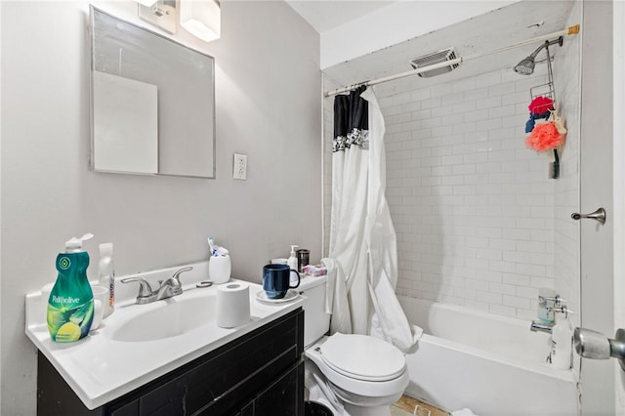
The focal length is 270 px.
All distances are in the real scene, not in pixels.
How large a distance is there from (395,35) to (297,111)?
0.77 metres

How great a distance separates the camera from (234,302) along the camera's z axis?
78 centimetres

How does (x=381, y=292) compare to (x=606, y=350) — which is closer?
(x=606, y=350)

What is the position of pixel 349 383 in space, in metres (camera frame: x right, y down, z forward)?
(0.16, 0.78, 1.21)

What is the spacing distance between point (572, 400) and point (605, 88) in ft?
4.93

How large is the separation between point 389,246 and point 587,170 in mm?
1098

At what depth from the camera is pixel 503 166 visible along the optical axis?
2.06 meters

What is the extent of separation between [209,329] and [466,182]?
2180 mm

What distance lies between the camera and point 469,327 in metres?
2.10

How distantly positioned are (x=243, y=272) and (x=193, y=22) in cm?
116

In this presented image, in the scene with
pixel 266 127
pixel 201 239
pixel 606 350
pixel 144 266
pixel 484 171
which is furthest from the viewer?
pixel 484 171

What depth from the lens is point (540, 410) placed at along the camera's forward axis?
1.36 metres

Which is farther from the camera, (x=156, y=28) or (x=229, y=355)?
(x=156, y=28)

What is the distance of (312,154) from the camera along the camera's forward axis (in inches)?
77.4

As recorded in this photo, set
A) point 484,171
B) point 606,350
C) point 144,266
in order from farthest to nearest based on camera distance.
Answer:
point 484,171 > point 144,266 > point 606,350

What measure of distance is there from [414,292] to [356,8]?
2.24 metres

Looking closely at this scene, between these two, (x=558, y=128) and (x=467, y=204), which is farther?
(x=467, y=204)

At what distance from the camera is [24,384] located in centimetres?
79

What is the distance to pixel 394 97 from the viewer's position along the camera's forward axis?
2545mm

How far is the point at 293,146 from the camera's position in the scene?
5.88 feet

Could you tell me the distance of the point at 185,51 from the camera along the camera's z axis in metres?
1.17

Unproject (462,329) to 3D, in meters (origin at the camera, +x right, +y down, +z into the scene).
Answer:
(1.16, 0.94, 2.12)

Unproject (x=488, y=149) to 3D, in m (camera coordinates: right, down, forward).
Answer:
(1.36, -0.45, 2.11)
